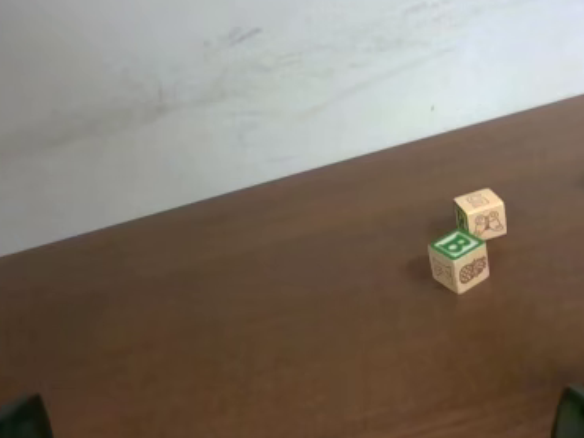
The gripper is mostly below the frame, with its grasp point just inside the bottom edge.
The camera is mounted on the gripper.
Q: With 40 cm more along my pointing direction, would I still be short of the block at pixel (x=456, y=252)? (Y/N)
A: N.
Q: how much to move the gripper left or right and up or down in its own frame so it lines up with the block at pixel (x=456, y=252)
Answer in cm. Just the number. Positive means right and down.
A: [10.5, 9.5]
